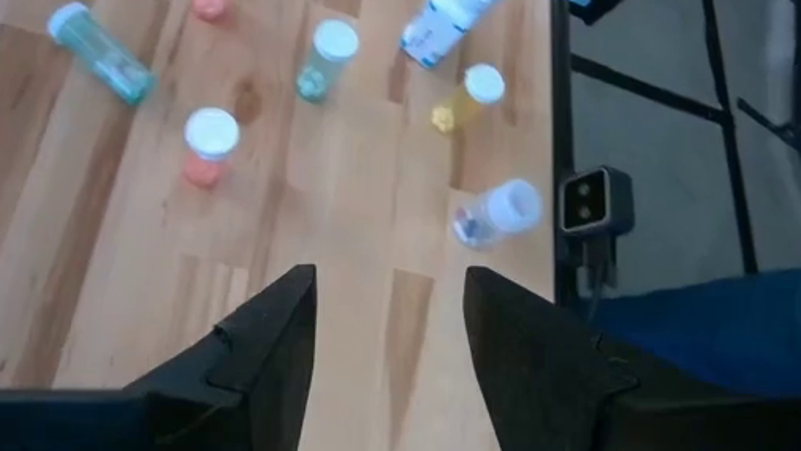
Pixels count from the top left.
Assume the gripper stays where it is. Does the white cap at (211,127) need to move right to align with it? Yep
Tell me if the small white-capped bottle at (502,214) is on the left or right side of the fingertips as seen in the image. right
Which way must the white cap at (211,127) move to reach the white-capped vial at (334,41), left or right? right
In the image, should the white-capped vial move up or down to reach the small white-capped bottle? down
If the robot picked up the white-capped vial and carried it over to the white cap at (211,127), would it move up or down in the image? down
